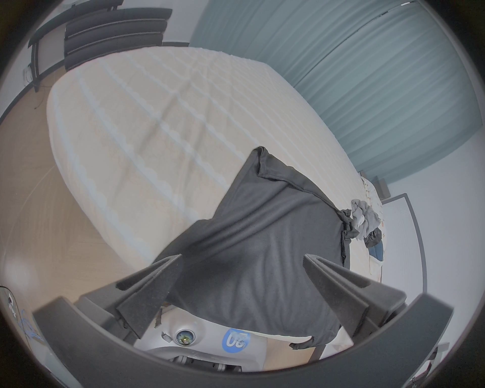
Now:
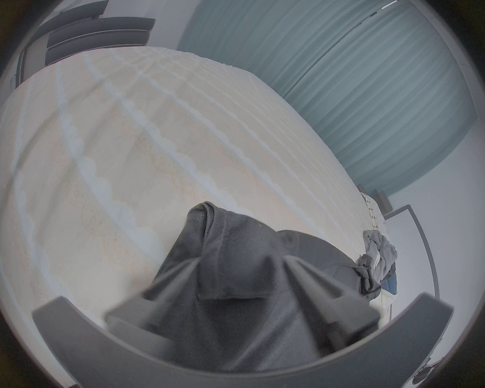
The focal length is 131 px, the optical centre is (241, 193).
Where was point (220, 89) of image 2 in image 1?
[250, 89]
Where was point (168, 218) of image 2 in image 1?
[246, 149]
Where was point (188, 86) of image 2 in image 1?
[235, 89]
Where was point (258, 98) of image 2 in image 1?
[274, 93]
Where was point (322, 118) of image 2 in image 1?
[330, 107]
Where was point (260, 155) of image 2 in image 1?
[276, 133]
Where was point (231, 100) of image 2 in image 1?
[258, 98]
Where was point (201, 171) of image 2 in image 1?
[253, 136]
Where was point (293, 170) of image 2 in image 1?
[295, 143]
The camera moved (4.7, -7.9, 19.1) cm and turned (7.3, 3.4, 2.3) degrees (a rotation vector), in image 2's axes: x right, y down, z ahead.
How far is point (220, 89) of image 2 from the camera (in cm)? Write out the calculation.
Match in image 1: (250, 89)
Lens distortion: too large to triangulate
Estimated depth ~ 26.9 cm
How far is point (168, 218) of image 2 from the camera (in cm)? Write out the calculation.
Match in image 1: (246, 149)
Lens distortion: too large to triangulate
Estimated depth ~ 9.2 cm
